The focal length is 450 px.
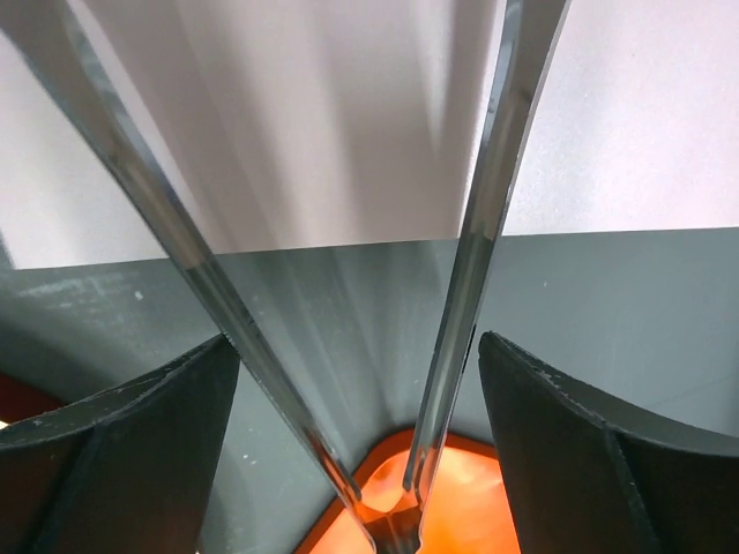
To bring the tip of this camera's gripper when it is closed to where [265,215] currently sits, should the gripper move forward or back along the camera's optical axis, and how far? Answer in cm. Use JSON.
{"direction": "back", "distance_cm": 2.7}

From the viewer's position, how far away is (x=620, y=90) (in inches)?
4.69

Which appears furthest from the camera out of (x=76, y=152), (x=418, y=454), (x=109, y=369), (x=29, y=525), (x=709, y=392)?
(x=709, y=392)

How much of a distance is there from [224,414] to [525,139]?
0.12m

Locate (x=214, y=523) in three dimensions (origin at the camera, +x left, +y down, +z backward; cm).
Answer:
(7.0, 10.9, -20.1)

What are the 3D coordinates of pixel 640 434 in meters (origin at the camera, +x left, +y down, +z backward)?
(-0.043, 0.025, -0.072)

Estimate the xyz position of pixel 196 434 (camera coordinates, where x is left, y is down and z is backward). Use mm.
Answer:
(42, 38, -111)

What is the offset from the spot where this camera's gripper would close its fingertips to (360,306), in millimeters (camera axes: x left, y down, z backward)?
(-1, -11, -17)

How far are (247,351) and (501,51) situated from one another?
123mm

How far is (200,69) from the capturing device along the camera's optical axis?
0.340 feet

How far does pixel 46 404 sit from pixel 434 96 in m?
0.15

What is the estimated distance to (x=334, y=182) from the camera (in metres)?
0.12

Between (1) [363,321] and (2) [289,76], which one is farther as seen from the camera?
(1) [363,321]

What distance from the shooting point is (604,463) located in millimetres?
73

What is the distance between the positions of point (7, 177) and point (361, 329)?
0.11 metres

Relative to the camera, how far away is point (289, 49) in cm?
10.5

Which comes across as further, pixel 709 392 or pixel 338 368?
pixel 709 392

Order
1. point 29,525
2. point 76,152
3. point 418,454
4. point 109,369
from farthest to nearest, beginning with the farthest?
point 418,454, point 109,369, point 76,152, point 29,525

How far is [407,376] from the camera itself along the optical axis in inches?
7.33

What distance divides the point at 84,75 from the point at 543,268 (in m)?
0.16

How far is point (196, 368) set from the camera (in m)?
0.11

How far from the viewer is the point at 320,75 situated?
109mm

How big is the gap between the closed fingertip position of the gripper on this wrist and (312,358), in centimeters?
3.0

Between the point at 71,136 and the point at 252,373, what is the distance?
0.317ft

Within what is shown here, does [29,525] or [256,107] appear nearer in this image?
[29,525]

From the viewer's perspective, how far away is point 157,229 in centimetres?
11.9

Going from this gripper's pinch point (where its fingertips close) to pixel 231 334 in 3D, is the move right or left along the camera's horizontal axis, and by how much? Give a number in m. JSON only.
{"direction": "left", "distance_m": 0.044}
